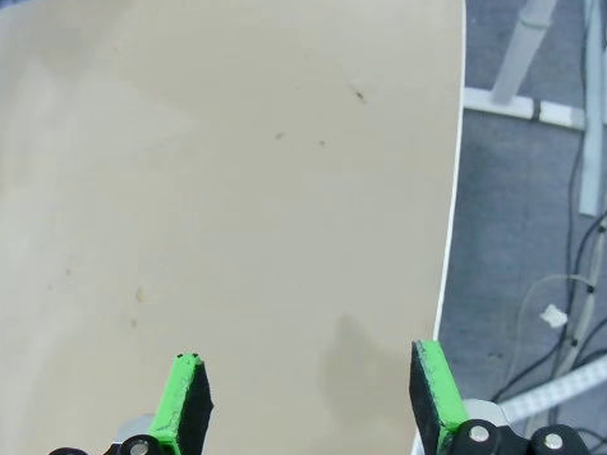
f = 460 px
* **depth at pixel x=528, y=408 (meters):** 1.048
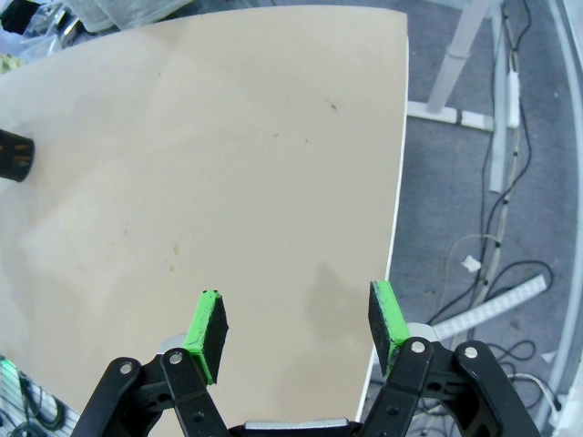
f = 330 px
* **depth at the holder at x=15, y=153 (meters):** 0.394
